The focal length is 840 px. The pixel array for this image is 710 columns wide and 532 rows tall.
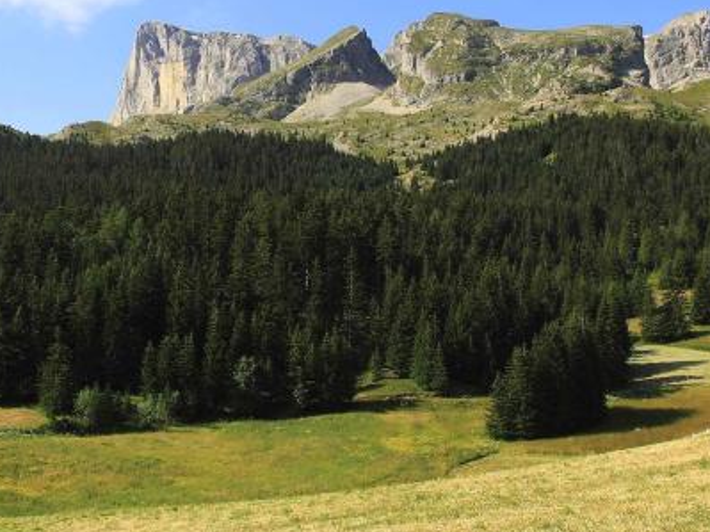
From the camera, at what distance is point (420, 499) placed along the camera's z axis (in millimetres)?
43312

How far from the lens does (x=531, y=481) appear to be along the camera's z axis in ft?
149

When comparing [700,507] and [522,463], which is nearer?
[700,507]

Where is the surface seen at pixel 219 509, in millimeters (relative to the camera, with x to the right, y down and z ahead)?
(-7343, 12806, 45204)

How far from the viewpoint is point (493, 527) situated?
109 feet

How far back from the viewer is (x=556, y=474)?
47.6 metres

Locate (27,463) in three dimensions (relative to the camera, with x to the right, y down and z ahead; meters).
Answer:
(-29.96, 18.13, 75.03)

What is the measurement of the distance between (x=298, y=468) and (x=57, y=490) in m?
22.3

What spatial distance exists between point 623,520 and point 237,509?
19.8 metres

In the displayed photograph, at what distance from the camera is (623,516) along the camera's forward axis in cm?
3296

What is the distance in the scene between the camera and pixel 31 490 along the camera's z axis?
68640 millimetres

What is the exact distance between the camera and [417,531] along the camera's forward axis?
33.7 meters

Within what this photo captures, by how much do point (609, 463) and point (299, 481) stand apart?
107 feet

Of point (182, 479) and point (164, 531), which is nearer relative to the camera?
point (164, 531)

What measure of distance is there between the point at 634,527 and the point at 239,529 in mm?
15764

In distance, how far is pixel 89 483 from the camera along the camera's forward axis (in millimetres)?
71548

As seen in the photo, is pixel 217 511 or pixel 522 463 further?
pixel 522 463

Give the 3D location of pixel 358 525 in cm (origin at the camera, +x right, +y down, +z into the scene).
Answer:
(-12, 1058, 3619)

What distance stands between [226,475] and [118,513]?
98.9 feet

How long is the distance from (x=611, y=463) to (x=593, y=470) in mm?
2806

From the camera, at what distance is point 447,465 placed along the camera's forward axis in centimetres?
7892

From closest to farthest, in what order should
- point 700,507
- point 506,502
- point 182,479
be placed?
point 700,507, point 506,502, point 182,479

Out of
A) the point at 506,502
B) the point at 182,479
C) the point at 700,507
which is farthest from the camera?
the point at 182,479
